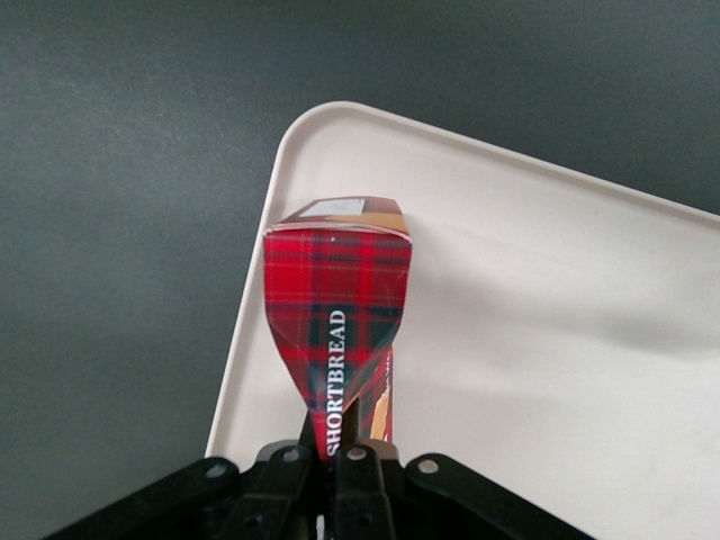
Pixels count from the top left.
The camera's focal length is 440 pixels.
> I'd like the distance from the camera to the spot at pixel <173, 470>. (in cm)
Around 24.8 centimetres
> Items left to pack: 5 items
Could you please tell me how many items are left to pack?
5 items
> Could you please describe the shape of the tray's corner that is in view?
The tray's visible corner is rounded.
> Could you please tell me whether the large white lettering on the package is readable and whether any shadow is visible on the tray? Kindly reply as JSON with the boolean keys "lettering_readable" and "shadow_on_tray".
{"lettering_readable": true, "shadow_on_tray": true}
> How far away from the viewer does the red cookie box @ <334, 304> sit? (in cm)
Around 12.4 centimetres
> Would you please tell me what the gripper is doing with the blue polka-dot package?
The package is actually red tartan rather than blue polka-dot, and the gripper is pinching it at one end.
